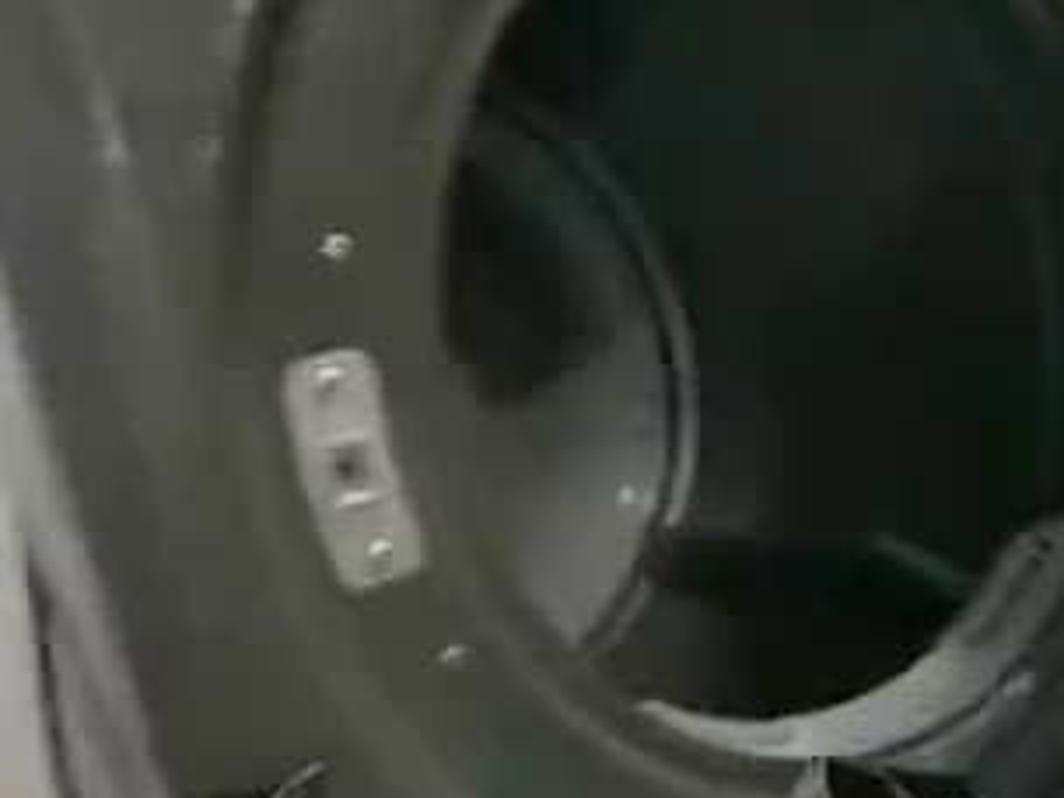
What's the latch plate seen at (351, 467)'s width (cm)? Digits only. 3.4
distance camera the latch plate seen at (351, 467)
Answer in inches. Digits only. 16.3
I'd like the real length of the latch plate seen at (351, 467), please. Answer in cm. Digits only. 8.5
